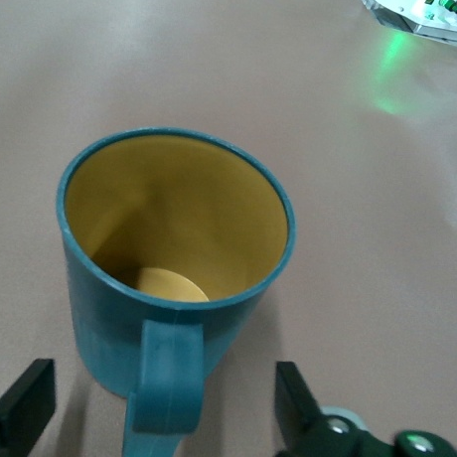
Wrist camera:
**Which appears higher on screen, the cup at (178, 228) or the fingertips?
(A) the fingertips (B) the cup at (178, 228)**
B

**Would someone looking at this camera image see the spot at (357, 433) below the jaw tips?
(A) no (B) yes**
B

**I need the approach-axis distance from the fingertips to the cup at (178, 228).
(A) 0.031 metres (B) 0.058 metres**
A

